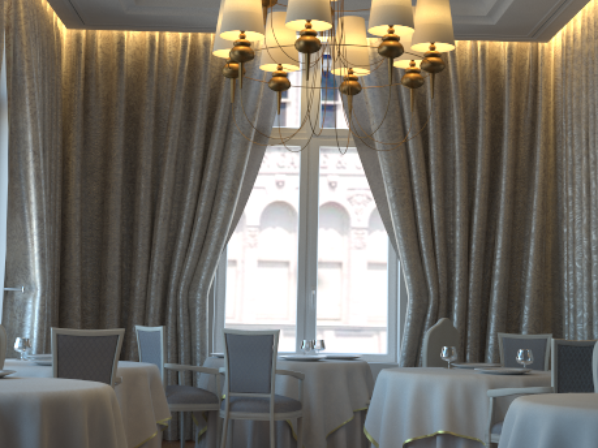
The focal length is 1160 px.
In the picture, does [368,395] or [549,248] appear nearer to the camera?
[368,395]

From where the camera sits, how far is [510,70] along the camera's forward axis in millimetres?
11785

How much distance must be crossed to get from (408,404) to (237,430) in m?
2.21

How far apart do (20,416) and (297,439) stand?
4.33m

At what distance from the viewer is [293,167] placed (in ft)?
60.9

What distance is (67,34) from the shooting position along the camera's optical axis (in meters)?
11.9

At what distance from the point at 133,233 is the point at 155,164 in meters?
0.77

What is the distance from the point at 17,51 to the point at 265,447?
3.99 m

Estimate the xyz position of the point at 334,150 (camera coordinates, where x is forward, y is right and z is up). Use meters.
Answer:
(18.61, 0.57, 1.19)

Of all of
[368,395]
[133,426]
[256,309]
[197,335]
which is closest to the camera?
[133,426]

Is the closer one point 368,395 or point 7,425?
point 7,425

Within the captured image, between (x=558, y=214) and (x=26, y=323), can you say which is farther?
(x=558, y=214)

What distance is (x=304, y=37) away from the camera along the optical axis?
6.16 meters

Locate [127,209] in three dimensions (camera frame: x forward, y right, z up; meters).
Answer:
(11.77, -1.75, 0.16)

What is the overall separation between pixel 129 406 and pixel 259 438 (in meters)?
1.84

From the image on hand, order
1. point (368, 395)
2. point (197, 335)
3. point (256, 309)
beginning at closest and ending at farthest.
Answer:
point (368, 395) → point (197, 335) → point (256, 309)

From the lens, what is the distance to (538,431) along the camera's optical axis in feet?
17.9

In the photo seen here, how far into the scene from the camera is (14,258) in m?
10.3

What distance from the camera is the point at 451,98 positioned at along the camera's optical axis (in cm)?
1176

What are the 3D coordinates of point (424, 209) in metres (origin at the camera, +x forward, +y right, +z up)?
(11.55, 1.25, 0.15)

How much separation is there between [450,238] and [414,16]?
17.4 ft

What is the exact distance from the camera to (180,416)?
11365mm

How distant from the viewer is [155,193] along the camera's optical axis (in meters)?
11.8
